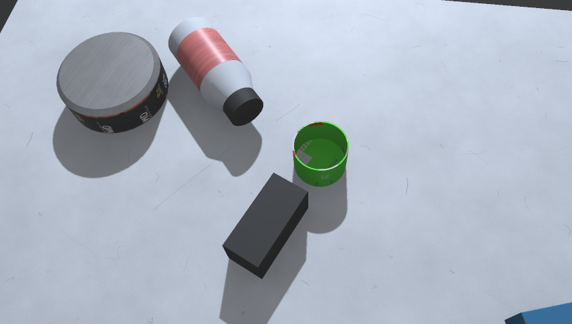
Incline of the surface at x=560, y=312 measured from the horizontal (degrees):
0°
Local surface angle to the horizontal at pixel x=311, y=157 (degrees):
0°
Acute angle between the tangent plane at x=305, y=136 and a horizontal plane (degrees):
89°
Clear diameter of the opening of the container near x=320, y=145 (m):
0.04 m
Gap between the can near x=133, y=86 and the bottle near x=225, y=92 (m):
0.01 m
